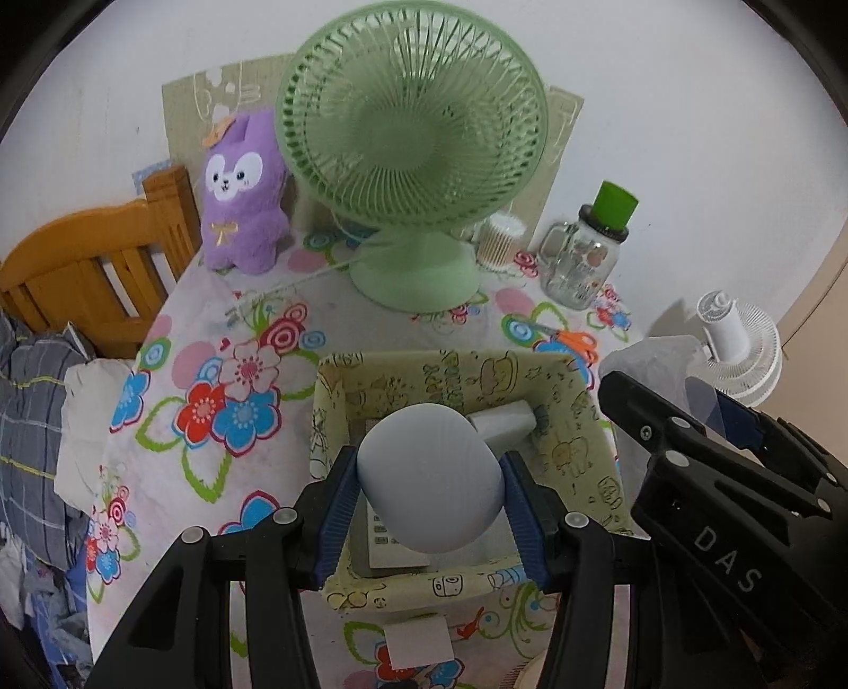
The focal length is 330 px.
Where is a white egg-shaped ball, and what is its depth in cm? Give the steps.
Location: (431, 479)
Endpoints: (377, 514), (483, 442)
Size in the image = √((483 - 377)² + (514 - 442)²) = 128 px
Real size ≈ 4.5 cm
Distance from the camera = focal length × real size / size in the image = 330 × 4.5 / 128 = 11.6 cm
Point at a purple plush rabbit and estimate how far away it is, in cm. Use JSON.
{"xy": [243, 226], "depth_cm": 32.8}
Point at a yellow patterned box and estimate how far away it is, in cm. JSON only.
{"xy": [360, 386], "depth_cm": 23.3}
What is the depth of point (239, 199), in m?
0.30
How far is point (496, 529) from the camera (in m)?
0.24
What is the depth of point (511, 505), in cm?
9.8
